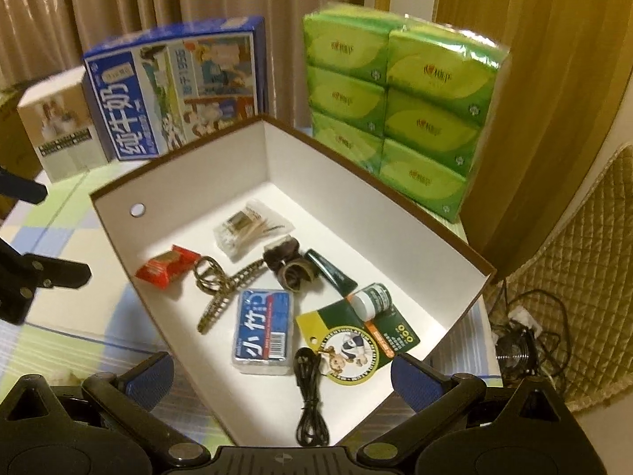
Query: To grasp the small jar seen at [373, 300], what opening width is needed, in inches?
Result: 1.6
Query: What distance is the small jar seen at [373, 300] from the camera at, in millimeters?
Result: 334
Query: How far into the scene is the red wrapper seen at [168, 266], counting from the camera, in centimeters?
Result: 36.5
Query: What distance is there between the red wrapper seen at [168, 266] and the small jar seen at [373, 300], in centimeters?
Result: 22.9
